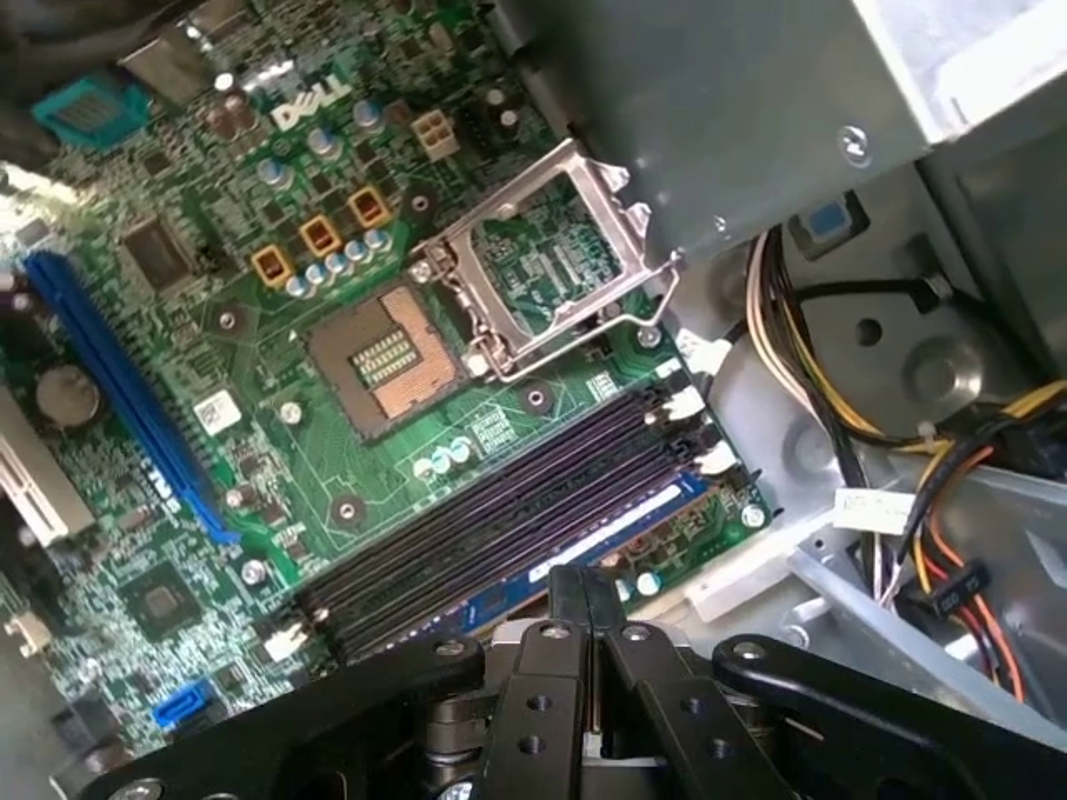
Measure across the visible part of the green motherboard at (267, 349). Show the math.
True span ≈ 15.8 cm
Opposite edges: (101, 151), (410, 518)
Span in pixels = √((410 - 101)² + (518 - 151)²) = 480 px
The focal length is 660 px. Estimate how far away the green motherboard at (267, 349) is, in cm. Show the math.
Depth = focal length × true span / span in pixels = 660 × 15.8 / 480 = 21.7 cm
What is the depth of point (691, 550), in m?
0.23
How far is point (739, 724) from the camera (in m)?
0.08
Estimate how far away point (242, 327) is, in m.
0.22
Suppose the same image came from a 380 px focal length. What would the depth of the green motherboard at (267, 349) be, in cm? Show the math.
Depth = focal length × true span / span in pixels = 380 × 15.8 / 480 = 12.5 cm
